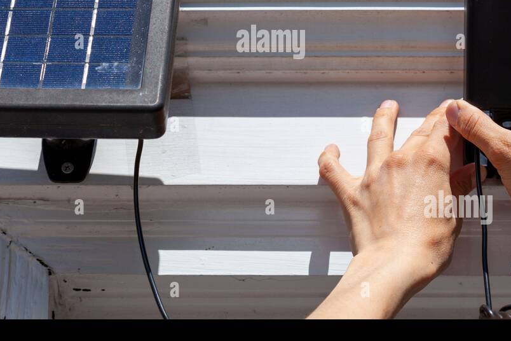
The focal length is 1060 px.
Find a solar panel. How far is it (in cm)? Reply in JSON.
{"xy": [53, 23], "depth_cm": 69.3}
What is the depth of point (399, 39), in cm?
75.6
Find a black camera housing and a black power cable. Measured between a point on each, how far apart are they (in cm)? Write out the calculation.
Black camera housing: at (510, 20), depth ≈ 71.7 cm
Black power cable: at (139, 230), depth ≈ 73.5 cm
Offset in the image plane ≈ 29.3 cm
Depth offset = 73.5 - 71.7 = 1.8 cm
Straight-line distance = sqrt(offset in the image plane^2 + depth offset^2) = sqrt(29.3^2 + 1.8^2) = 29.4 cm
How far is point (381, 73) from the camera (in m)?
0.769
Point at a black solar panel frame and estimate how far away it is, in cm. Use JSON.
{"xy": [53, 102], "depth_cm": 64.5}
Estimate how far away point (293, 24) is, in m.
0.754
